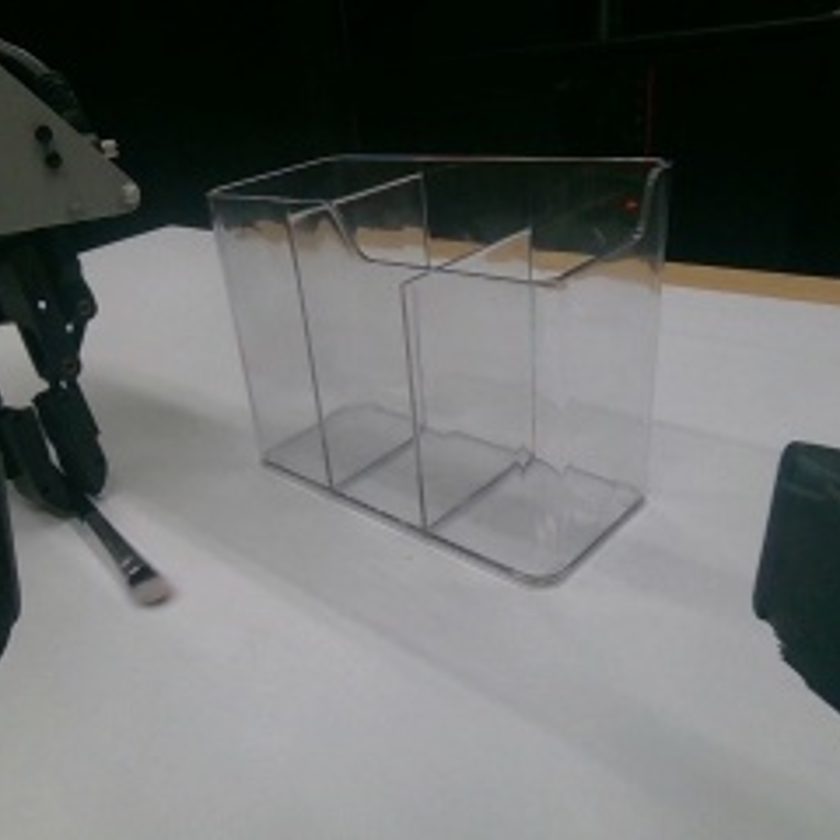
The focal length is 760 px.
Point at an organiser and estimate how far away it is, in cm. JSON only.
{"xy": [449, 351], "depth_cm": 19.3}
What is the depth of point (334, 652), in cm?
19.6
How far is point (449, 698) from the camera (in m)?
0.177
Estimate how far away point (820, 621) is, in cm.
7.6
